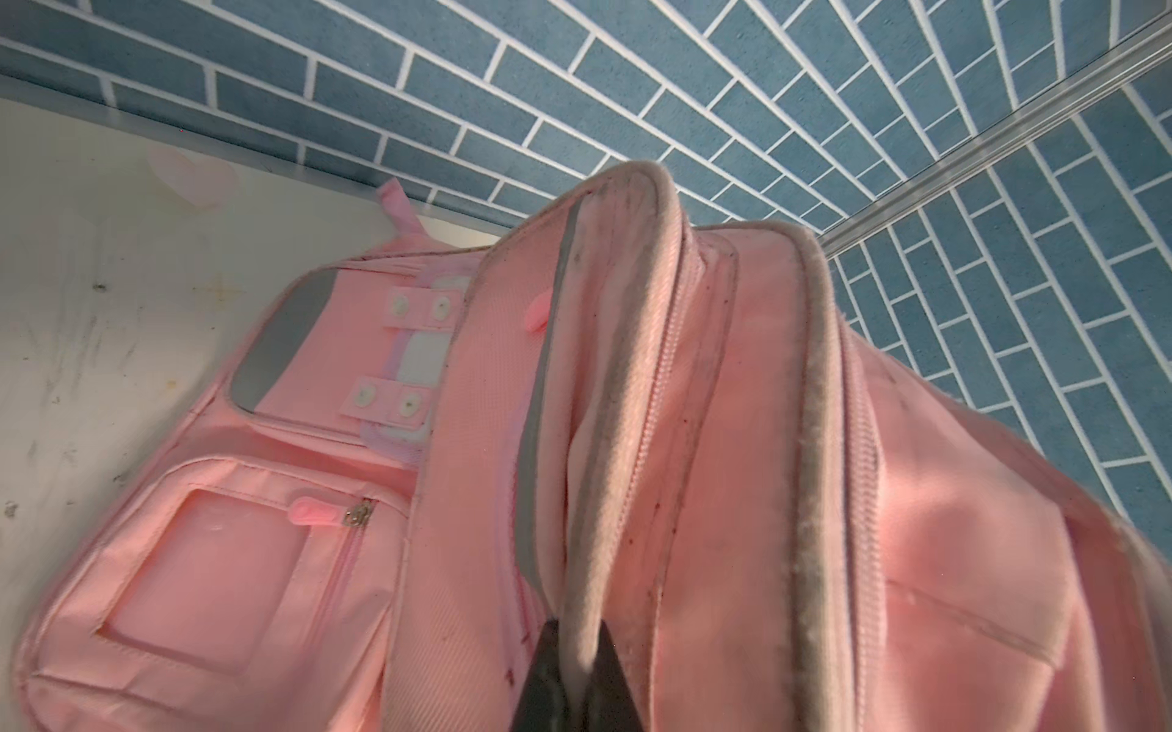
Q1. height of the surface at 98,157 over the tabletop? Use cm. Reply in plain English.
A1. Its height is 0.0 centimeters.

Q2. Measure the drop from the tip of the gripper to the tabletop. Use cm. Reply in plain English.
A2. I'd estimate 28.3 centimeters.

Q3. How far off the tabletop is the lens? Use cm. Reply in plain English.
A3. The camera is at 37.0 centimeters.

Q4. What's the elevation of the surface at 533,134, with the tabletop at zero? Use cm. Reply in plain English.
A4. Its height is 10.5 centimeters.

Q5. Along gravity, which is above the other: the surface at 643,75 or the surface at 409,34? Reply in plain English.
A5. It's the surface at 643,75.

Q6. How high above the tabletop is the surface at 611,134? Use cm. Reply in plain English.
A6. It's 14.3 centimeters up.

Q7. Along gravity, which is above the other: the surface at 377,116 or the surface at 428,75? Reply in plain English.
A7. It's the surface at 428,75.

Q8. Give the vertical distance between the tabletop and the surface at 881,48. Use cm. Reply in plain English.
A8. Its height is 34.2 centimeters.

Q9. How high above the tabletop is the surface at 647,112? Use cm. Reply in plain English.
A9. It's 18.1 centimeters up.

